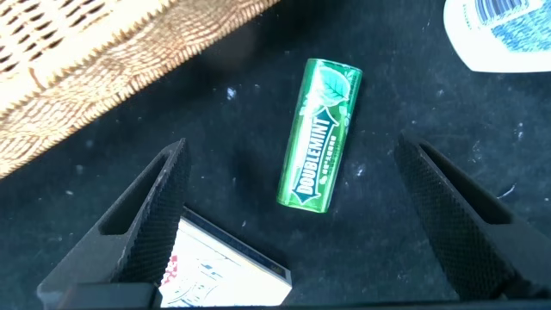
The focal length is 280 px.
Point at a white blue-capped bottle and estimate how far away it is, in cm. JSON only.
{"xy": [504, 34], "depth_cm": 12.8}
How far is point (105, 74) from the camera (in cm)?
12.6
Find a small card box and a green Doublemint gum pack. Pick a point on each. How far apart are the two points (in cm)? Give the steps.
Small card box: at (225, 269), depth: about 15.8 cm
Green Doublemint gum pack: at (320, 134), depth: about 14.8 cm
Gap in the image plane: about 9.2 cm
Depth gap = 15.8 - 14.8 = 1.0 cm
Distance = sqrt(gap in the image plane^2 + depth gap^2) = sqrt(9.2^2 + 1.0^2) = 9.3 cm
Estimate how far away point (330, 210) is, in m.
0.171
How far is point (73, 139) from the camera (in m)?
0.166
